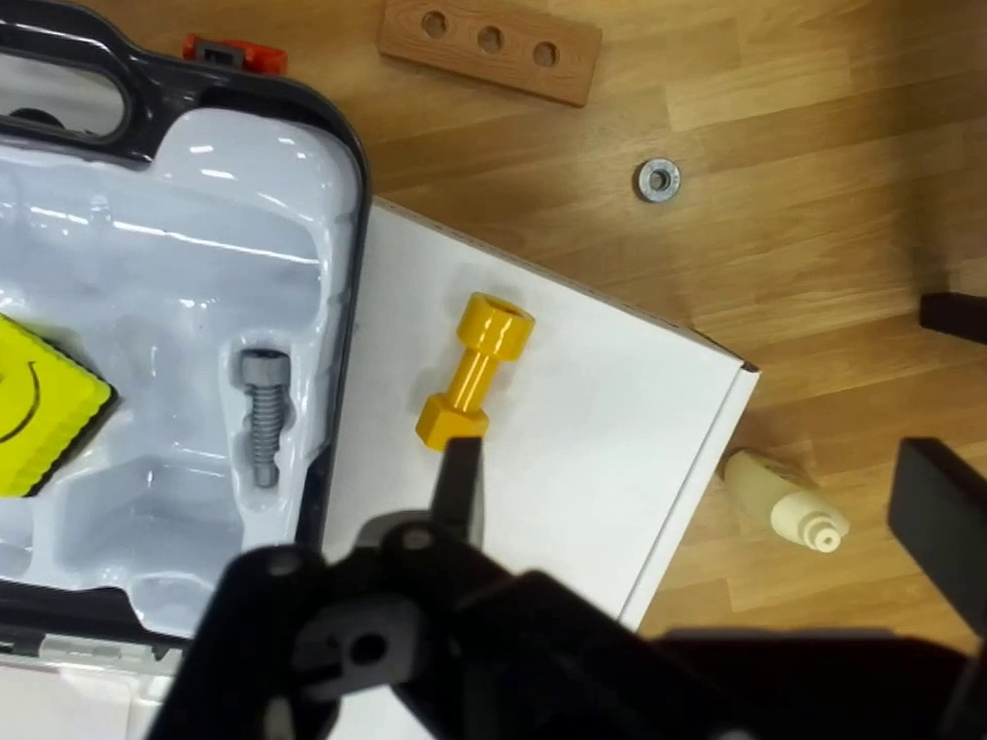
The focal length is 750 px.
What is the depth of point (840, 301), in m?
0.450
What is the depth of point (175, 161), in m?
0.256
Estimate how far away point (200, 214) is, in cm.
27.2
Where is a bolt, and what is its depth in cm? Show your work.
Position in the image: (265, 363)
Edge pixels: (264, 349), (264, 487)
Span in the image = 487 - 349 = 138 px
Real span ≈ 5.4 cm
Depth = focal length * real span / span in the image = 750 * 5.4 / 138 = 29.3 cm
